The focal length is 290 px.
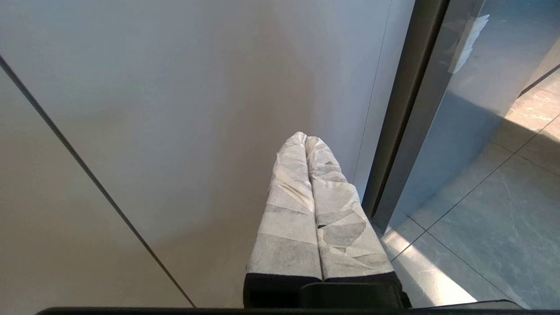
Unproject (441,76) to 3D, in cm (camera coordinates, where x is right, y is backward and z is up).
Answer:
(29.4, -51.5, 15.3)

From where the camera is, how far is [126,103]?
0.890ft

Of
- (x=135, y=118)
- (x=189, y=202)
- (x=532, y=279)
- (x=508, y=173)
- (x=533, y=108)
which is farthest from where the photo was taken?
(x=533, y=108)

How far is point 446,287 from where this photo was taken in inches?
32.10

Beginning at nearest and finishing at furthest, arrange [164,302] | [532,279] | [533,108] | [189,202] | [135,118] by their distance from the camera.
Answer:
[135,118], [189,202], [164,302], [532,279], [533,108]

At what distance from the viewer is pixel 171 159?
1.117 feet

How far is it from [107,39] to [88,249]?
0.829ft

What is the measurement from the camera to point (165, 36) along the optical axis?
25.8cm

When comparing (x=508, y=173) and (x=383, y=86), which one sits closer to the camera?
(x=383, y=86)

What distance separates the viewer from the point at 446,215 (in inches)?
38.23

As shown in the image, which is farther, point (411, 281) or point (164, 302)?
point (411, 281)

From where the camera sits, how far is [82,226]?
321 millimetres

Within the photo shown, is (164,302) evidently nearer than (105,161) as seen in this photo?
No

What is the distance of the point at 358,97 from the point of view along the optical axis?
515 millimetres

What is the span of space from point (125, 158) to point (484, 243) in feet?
3.416

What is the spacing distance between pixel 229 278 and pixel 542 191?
1.145 m

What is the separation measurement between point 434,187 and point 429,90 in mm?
501

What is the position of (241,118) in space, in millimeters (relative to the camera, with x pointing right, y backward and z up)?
(-50, -371, 54)

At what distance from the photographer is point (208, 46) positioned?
0.946 feet

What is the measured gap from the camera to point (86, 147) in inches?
10.70

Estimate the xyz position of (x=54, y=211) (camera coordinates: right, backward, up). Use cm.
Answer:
(-22.9, -29.0, -5.2)

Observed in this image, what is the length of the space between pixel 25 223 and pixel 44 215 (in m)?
0.017

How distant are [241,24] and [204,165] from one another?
0.180 meters
